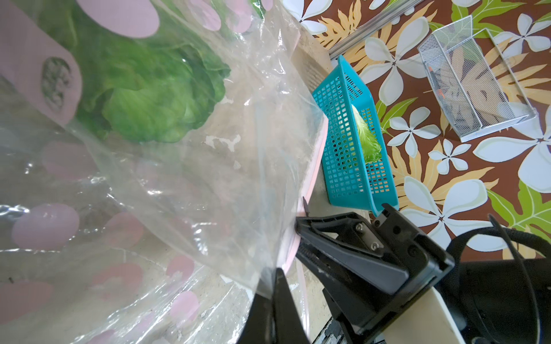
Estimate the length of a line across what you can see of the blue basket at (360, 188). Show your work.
Real span ≈ 30.1 cm
Edge pixels: (333, 70), (366, 209)
Apparent span = sqrt((366 - 333)^2 + (209 - 70)^2) = 143 px
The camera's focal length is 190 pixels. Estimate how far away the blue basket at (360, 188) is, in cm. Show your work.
Distance = focal length * real span / apparent span = 190 * 30.1 / 143 = 40.0 cm
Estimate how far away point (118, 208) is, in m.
0.167
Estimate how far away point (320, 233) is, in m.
0.136
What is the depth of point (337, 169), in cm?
43.8
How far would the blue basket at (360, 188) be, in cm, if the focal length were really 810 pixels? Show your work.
Distance = focal length * real span / apparent span = 810 * 30.1 / 143 = 170.5 cm
